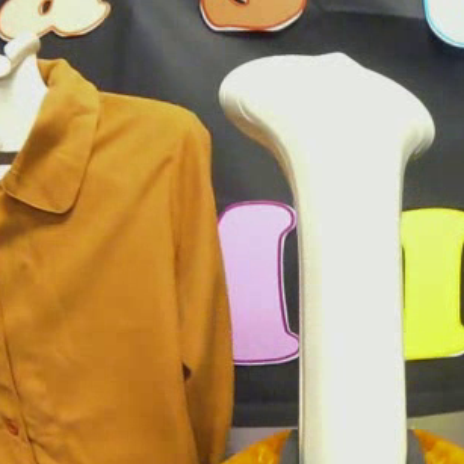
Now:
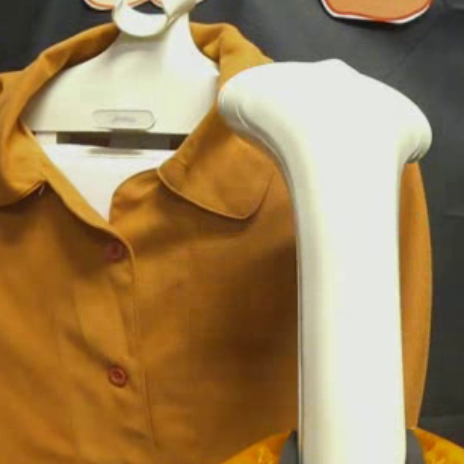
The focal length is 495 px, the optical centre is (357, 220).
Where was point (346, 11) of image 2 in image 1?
[226, 24]
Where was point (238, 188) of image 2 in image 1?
[57, 189]
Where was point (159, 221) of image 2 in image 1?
[5, 218]
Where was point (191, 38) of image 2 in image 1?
[37, 73]
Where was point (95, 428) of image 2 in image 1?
out of view
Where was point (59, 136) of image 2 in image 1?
out of view
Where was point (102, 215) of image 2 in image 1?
out of view
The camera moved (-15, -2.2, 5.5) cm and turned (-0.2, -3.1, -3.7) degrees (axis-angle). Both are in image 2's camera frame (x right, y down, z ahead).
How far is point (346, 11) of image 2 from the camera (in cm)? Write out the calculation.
Same point in image 1: (226, 24)
Lens distortion: too large to triangulate
Depth ≈ 74.9 cm
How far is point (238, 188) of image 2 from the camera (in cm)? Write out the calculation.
Same point in image 1: (57, 189)
Lens distortion: too large to triangulate
Depth ≈ 31.5 cm
